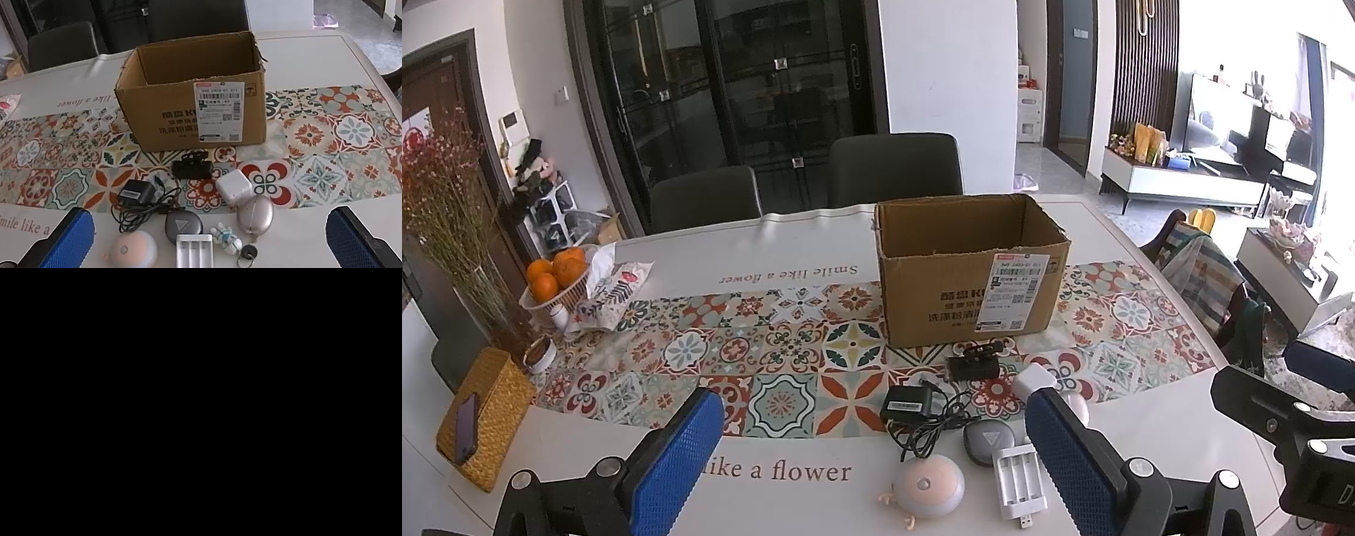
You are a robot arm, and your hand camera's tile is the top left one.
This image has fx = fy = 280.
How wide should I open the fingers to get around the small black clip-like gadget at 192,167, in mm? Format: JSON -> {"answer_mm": 49}
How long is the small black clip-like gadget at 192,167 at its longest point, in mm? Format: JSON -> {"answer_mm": 71}
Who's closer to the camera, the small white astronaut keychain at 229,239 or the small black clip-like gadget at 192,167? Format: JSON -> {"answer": "small white astronaut keychain"}
